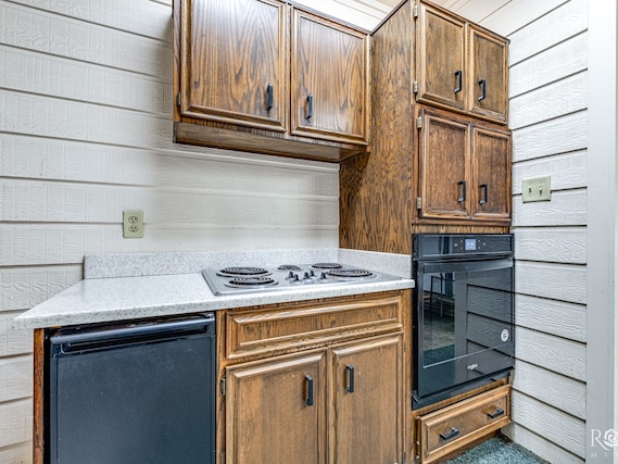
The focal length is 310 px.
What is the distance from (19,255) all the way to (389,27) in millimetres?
2001

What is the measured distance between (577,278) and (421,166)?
2.89 ft

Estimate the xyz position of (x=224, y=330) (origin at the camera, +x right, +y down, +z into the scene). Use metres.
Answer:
(-0.28, 0.33, 1.06)

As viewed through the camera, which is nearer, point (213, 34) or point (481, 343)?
point (213, 34)

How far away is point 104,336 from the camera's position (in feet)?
2.91

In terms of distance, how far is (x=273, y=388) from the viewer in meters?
1.13

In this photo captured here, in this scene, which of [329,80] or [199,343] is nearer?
[199,343]

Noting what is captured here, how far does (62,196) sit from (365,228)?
144 cm

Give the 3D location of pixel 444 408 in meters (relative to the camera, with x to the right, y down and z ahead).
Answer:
(0.66, 0.86, 1.51)

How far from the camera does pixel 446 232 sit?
5.05ft

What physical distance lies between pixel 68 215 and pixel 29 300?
38cm

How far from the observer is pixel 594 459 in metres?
1.34

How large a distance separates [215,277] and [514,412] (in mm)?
1763

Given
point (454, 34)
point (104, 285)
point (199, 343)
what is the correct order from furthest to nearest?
point (454, 34)
point (104, 285)
point (199, 343)

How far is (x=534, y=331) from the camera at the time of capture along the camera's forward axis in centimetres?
161

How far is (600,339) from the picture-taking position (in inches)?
52.1

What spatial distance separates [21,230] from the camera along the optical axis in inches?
52.1

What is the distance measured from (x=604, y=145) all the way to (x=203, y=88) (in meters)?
1.72

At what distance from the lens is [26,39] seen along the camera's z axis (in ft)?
4.36

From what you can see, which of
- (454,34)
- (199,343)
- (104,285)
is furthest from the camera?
(454,34)

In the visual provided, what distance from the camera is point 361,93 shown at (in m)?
1.67

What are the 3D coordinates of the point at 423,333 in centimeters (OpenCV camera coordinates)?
(53, 47, 144)
